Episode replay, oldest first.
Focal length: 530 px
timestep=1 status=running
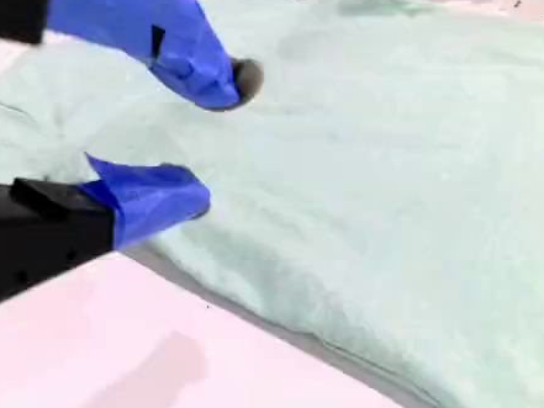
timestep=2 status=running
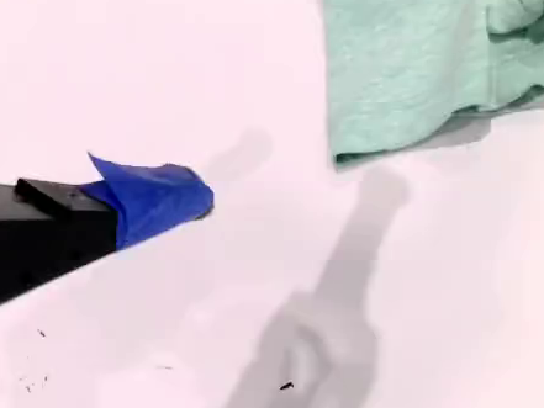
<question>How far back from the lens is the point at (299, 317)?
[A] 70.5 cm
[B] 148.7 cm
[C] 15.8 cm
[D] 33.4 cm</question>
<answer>[C] 15.8 cm</answer>
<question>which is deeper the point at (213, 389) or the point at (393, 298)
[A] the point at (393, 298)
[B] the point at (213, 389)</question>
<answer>[B] the point at (213, 389)</answer>
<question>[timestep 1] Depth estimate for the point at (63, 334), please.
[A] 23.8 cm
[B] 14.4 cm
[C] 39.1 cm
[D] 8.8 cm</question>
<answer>[B] 14.4 cm</answer>
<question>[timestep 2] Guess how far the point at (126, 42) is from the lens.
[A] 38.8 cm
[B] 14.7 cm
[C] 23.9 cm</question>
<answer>[C] 23.9 cm</answer>
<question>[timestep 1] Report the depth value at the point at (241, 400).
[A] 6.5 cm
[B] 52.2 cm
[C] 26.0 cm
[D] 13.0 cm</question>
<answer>[D] 13.0 cm</answer>
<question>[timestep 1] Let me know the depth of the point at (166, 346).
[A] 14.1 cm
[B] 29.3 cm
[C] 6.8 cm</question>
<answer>[A] 14.1 cm</answer>
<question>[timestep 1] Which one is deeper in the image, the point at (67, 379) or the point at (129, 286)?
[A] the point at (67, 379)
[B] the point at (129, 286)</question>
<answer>[B] the point at (129, 286)</answer>
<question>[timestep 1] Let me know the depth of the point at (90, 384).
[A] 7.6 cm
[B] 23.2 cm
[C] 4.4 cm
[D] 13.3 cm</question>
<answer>[D] 13.3 cm</answer>
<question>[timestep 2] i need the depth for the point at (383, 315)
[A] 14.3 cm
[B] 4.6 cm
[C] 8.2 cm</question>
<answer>[A] 14.3 cm</answer>
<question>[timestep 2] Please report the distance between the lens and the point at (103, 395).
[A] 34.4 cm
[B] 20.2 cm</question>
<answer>[B] 20.2 cm</answer>
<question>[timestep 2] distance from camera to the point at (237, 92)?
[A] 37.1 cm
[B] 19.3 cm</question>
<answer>[B] 19.3 cm</answer>
